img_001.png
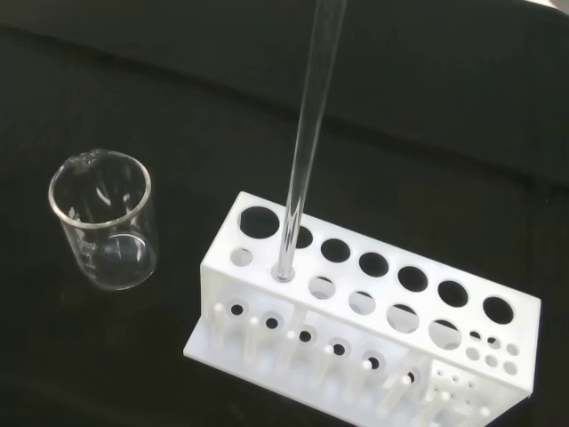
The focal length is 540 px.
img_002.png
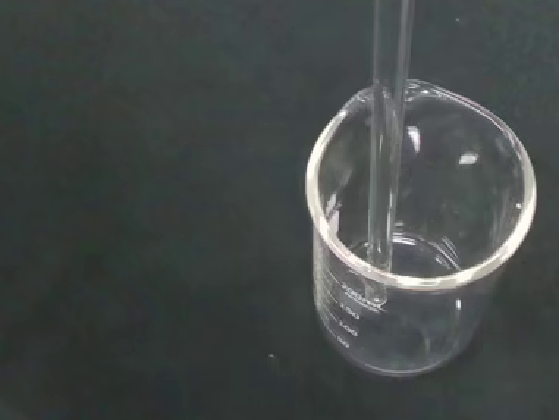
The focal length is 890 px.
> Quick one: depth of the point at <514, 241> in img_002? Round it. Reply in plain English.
From where the picture was taken, the point at <514, 241> in img_002 is about 10 inches away.
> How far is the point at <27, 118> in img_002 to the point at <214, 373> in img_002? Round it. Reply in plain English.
Between the point at <27, 118> in img_002 and the point at <214, 373> in img_002, the distance is 6 inches.
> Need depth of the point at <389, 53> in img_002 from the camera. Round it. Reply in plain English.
The camera sees the point at <389, 53> in img_002 at a depth of 16 inches.
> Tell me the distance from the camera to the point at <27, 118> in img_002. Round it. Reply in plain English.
From where the picture was taken, the point at <27, 118> in img_002 is about 16 inches away.
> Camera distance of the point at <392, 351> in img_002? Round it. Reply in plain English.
From the lens, the point at <392, 351> in img_002 is about 12 inches away.
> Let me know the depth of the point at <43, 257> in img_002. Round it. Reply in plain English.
Seen from the camera, the point at <43, 257> in img_002 lies at a depth of 14 inches.
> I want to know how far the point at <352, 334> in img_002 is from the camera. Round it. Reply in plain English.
The range from the camera to the point at <352, 334> in img_002 is 12 inches.
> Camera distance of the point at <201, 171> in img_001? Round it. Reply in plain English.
In camera coordinates, the point at <201, 171> in img_001 has a depth of 21 inches.
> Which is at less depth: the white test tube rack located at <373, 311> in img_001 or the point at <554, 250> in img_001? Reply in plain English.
Comparing the white test tube rack located at <373, 311> in img_001 and the point at <554, 250> in img_001, the smaller distance from the camera belongs to the white test tube rack located at <373, 311> in img_001.
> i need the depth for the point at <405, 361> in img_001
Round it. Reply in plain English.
Measured from the camera, the point at <405, 361> in img_001 is 15 inches away.
